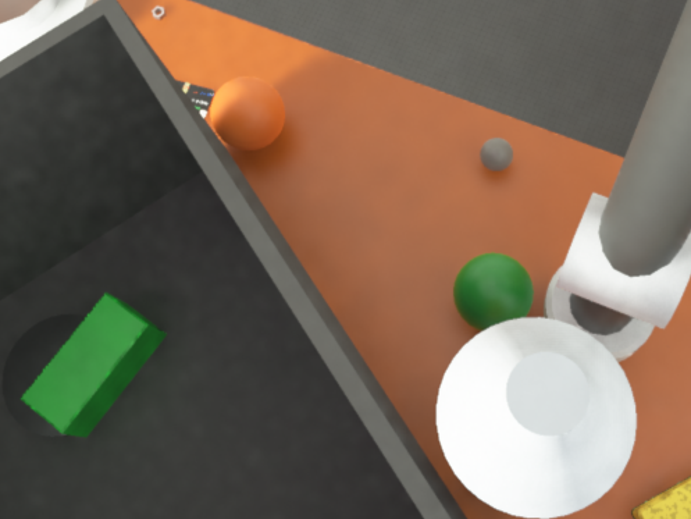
> Estimate the camera's range to point (681, 71). Measure in cm.
That's 33.4 centimetres.
> Which one is closer up, point (394, 454) or point (497, 406)?
Looks like point (497, 406).
> Please report the distance between the lens and the block at (93, 366). Measure in cm.
I'd say 61.7 centimetres.
